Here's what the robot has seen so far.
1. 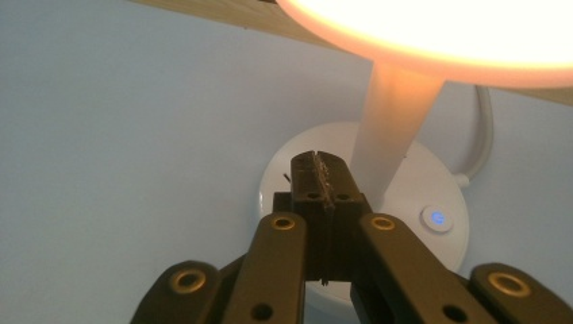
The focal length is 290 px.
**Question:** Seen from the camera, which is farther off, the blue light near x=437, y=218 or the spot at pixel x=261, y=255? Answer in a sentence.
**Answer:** The blue light near x=437, y=218 is further away.

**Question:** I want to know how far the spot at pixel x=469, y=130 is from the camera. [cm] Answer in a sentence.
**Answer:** Its depth is about 23.1 cm.

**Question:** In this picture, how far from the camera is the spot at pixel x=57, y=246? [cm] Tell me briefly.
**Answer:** 17.8 cm or so.

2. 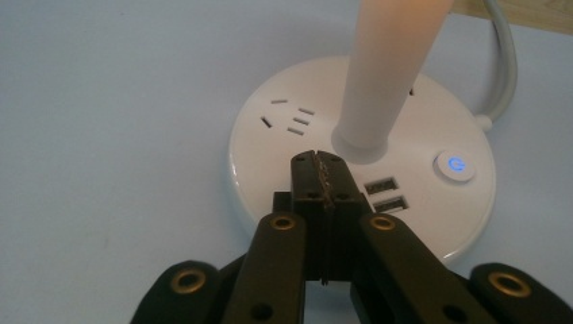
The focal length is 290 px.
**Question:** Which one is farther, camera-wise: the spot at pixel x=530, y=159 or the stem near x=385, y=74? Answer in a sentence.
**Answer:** The spot at pixel x=530, y=159 is farther.

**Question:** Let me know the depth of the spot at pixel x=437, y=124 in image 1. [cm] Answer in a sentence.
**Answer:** The camera is 23.4 cm from the spot at pixel x=437, y=124 in image 1.

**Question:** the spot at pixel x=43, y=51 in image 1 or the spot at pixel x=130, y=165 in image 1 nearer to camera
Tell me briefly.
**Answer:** Looks like the spot at pixel x=130, y=165 in image 1.

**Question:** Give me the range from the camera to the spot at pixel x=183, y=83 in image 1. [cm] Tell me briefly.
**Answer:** Roughly 26.3 cm from the viewpoint.

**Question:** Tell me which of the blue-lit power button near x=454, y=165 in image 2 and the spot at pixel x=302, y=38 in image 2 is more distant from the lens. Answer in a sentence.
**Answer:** I'd go with the spot at pixel x=302, y=38 in image 2.

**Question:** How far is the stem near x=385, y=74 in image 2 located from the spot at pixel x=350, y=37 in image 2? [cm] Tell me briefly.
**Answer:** About 14.6 cm, straight-line.

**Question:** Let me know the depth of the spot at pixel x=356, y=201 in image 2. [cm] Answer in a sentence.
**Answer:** I'd say 7.7 cm.

